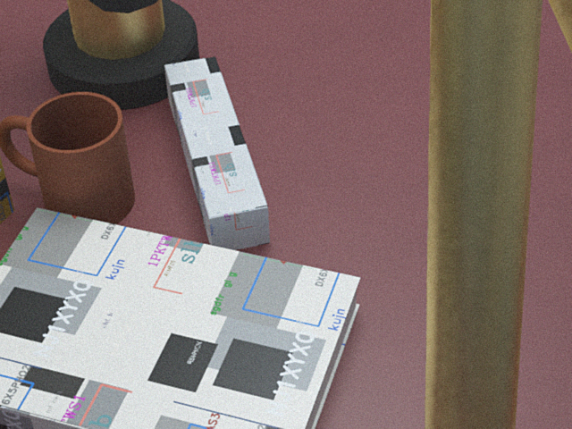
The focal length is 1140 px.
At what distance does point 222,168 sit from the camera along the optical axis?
838 mm

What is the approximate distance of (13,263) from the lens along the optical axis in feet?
2.585

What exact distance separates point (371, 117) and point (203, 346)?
11.39 inches

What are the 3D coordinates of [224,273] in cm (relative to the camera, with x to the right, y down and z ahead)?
(-4.2, 4.0, 77.6)

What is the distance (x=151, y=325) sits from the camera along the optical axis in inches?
29.31

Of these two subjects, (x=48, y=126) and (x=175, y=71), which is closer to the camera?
(x=48, y=126)

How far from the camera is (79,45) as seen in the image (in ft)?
3.121

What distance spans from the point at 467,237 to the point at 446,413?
0.314ft

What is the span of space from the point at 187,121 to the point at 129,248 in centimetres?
13.1

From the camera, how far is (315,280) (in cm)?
76.9

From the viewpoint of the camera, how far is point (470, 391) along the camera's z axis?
51.0cm

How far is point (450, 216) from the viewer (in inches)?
18.59

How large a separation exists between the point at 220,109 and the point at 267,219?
0.384ft

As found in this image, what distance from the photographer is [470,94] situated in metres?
0.441

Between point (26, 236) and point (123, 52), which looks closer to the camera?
point (26, 236)

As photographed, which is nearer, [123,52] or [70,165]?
[70,165]

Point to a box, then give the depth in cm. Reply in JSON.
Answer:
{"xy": [217, 155], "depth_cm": 84.8}

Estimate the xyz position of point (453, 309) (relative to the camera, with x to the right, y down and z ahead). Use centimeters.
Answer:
(7.2, 4.1, 49.2)
